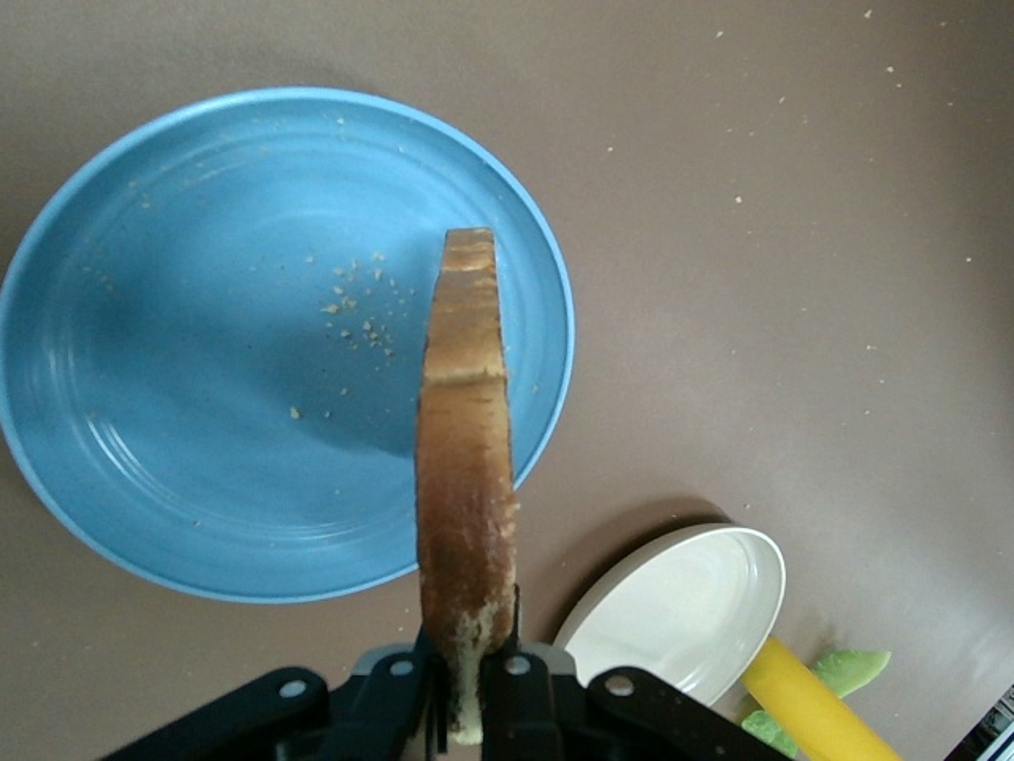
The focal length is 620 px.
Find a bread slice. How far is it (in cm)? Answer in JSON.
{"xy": [465, 492], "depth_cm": 11.0}
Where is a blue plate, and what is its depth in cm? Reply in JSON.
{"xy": [206, 397], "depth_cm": 22.1}
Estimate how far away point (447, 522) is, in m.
0.109
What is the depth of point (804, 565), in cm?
49.5
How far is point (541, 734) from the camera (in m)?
0.090
